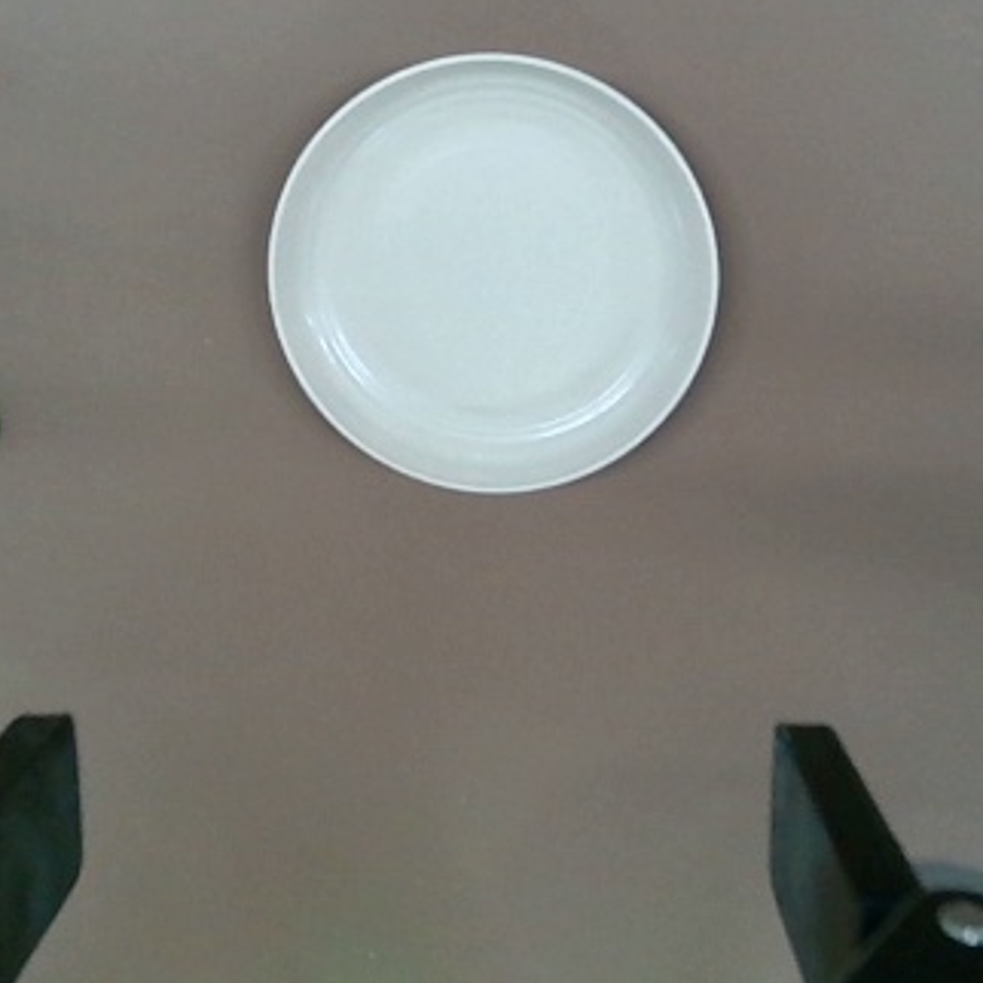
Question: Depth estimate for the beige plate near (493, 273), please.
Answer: I'd estimate 54cm.

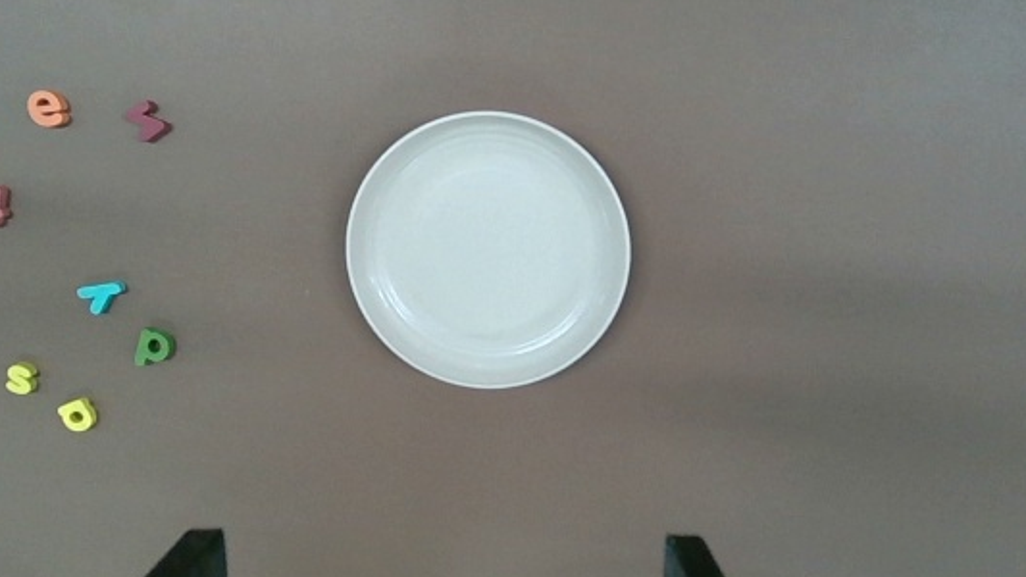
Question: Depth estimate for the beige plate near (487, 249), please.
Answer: I'd estimate 54cm.

